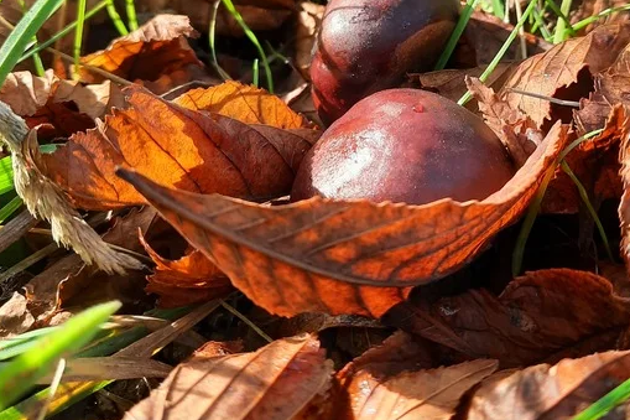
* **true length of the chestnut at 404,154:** 3.3 cm
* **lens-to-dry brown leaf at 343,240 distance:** 20.8 cm
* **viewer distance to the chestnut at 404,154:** 22.4 cm
